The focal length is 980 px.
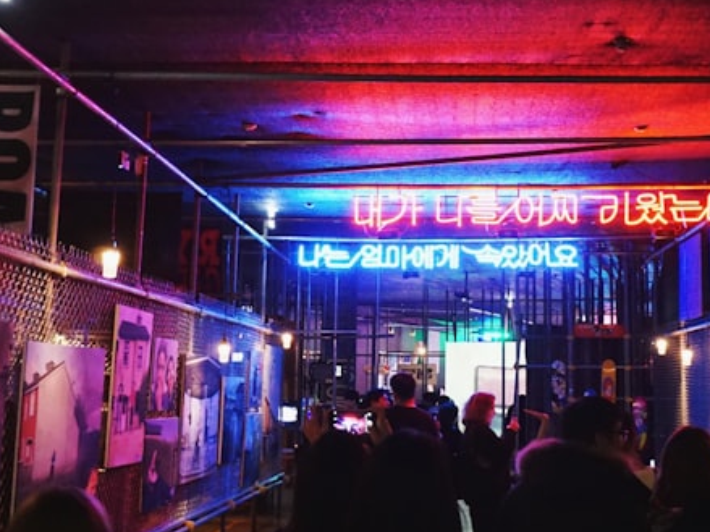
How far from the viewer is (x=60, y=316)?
6703mm

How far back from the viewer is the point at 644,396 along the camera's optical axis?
1707cm

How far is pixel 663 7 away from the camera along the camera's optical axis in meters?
6.98

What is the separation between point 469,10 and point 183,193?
9.02 meters

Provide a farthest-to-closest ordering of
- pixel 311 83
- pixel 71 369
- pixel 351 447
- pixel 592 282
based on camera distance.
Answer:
1. pixel 592 282
2. pixel 311 83
3. pixel 71 369
4. pixel 351 447

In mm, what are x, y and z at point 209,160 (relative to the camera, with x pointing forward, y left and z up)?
(13156, 1906, 1404)

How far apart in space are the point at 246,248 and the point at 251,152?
7.58 metres

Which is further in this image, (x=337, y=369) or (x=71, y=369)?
(x=337, y=369)

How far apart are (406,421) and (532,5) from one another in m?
3.14

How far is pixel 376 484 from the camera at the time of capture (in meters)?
2.67

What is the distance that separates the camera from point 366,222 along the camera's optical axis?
1341cm

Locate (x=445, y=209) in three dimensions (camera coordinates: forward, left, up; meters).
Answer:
(14.08, -1.33, 0.83)

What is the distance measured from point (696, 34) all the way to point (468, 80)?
6.16 ft

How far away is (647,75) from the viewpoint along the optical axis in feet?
28.4

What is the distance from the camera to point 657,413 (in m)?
15.5

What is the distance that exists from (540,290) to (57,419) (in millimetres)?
20264

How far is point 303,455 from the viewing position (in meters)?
3.97

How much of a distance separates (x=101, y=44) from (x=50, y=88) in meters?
0.60

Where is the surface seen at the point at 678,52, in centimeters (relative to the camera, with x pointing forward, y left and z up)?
(804, -275, 182)

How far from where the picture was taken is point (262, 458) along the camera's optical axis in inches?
574

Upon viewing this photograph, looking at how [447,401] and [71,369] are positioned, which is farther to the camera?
[447,401]

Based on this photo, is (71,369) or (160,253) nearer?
(71,369)

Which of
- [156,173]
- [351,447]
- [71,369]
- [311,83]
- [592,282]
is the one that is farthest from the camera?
[592,282]
